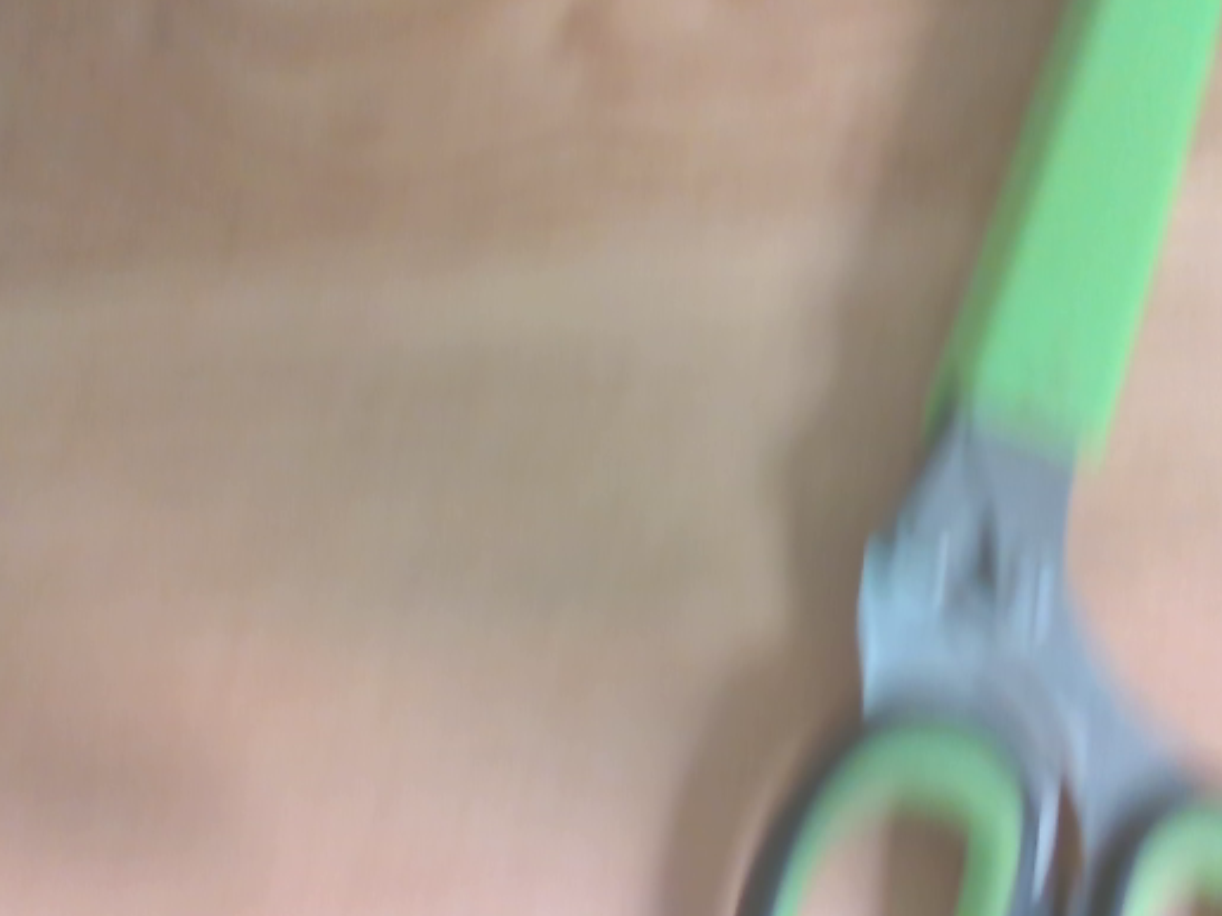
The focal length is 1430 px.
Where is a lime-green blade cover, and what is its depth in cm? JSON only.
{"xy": [1049, 319], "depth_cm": 20.9}
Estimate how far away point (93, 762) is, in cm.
21.2
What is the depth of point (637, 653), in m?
0.215
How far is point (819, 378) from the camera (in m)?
0.219
